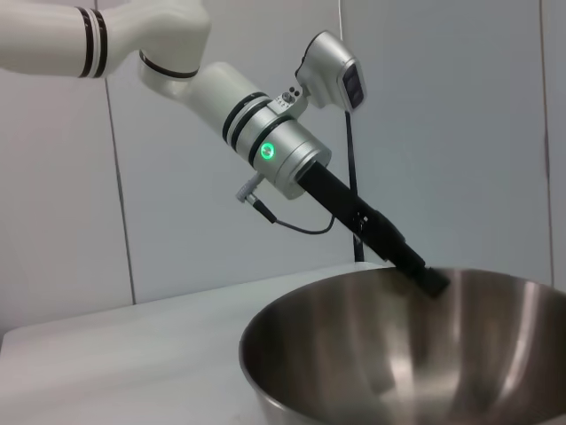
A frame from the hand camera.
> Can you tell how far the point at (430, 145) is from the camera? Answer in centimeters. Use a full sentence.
In this image, the depth of the point at (430, 145) is roughly 80cm.
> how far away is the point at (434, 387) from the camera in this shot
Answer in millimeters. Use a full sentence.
The point at (434, 387) has a depth from the camera of 409mm.
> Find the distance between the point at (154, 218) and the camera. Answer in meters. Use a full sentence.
In camera coordinates, the point at (154, 218) has a depth of 0.85m.
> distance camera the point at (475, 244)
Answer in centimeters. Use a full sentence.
The point at (475, 244) lies at roughly 75cm from the camera.
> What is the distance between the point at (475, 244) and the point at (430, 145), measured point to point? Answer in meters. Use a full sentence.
Between the point at (475, 244) and the point at (430, 145), the distance is 0.16m.
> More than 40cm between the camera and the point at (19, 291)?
yes
